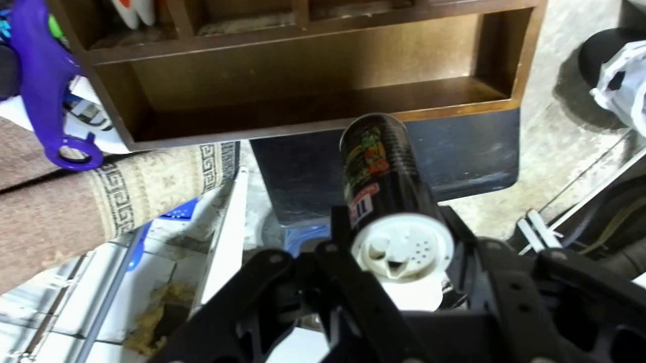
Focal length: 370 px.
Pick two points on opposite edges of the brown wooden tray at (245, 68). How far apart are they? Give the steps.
True span ≈ 28.7 cm
Opposite edges: (87, 75), (527, 75)
Span in the image = 527 - 87 = 440 px
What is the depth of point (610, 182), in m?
1.196
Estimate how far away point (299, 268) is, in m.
0.122
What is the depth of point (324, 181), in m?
0.341
